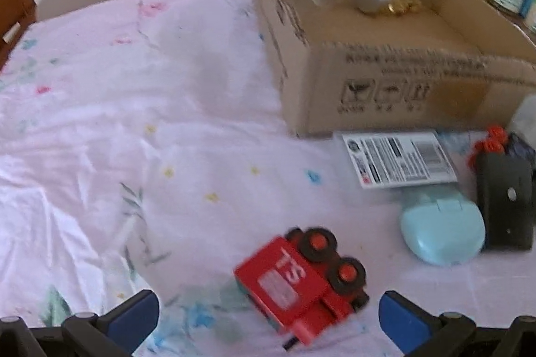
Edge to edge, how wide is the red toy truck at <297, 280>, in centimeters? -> About 4.5 cm across.
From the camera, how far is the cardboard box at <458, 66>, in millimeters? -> It's 190 mm away.
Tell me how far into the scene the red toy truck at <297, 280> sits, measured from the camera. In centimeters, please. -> The depth is 15.3 cm.
